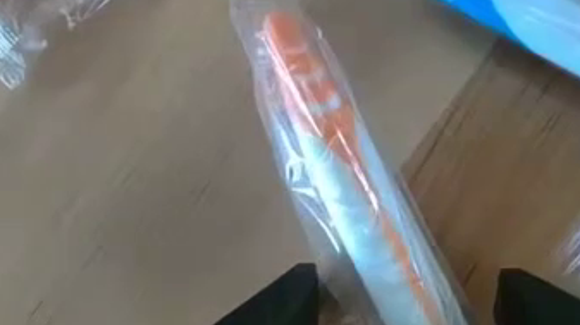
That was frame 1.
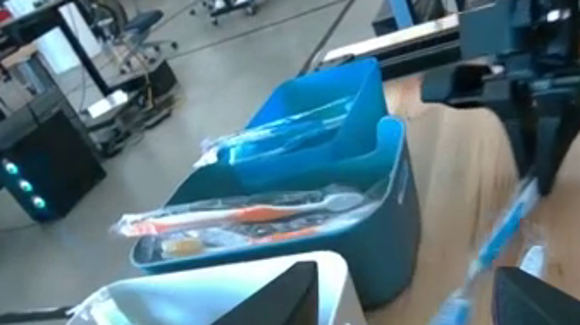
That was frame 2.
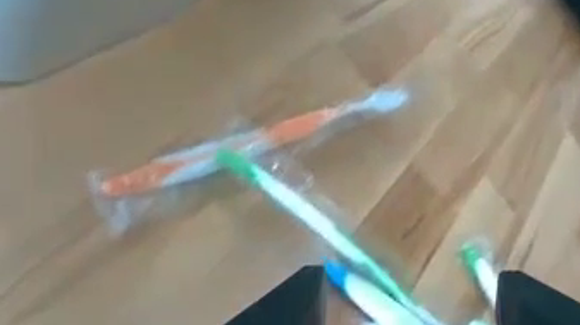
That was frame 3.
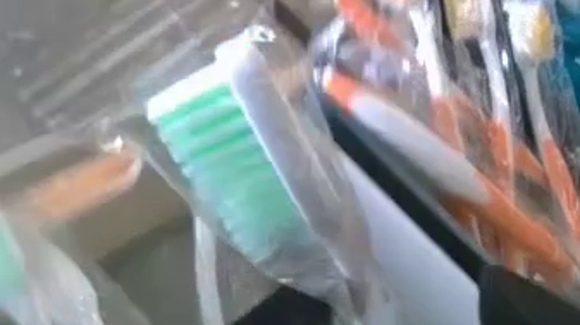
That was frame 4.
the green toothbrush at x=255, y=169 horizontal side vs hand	Left.
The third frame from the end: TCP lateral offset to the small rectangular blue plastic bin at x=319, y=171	Left: 44 millimeters.
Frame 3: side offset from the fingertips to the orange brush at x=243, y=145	Left: 63 millimeters.
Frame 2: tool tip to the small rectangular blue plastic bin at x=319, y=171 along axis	355 millimeters.
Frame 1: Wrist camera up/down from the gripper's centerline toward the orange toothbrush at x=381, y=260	Up.
